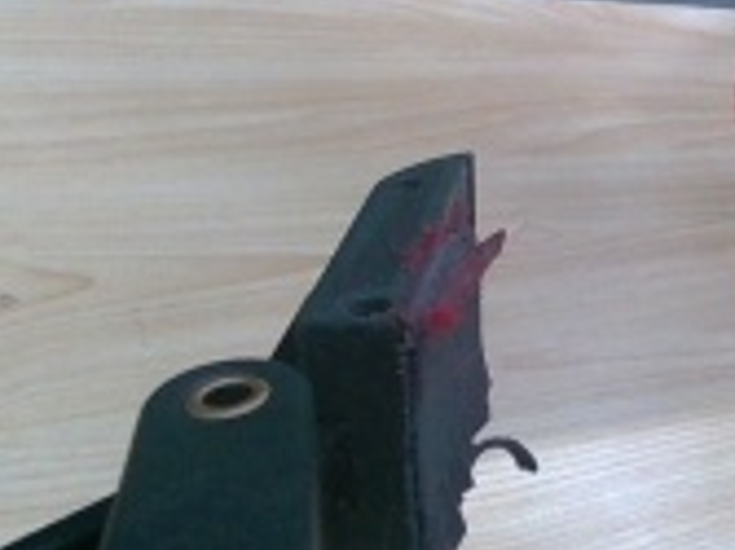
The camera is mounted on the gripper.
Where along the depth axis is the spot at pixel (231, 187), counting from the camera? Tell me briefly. 13.1 inches, roughly.
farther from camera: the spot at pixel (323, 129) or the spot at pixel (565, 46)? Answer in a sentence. I think the spot at pixel (565, 46).
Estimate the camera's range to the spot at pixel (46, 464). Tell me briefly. About 9.6 inches.
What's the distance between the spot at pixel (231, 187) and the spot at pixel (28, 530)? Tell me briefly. 5.3 inches or so.
